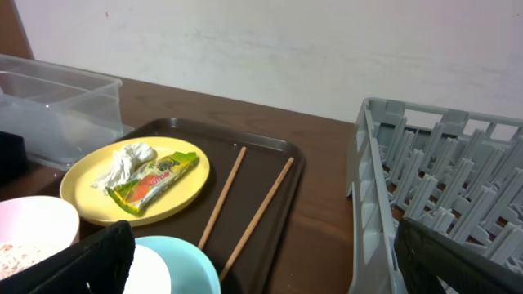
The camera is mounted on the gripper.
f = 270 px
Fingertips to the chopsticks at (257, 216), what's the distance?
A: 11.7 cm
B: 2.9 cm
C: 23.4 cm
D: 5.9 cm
C
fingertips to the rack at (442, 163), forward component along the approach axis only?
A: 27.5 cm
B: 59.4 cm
A
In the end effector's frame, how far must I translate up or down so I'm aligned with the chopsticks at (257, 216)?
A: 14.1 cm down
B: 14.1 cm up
A
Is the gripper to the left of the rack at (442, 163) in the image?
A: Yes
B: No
A
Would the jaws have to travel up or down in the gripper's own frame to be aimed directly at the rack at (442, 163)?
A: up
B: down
B
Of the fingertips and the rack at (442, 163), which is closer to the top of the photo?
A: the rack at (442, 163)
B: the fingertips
A
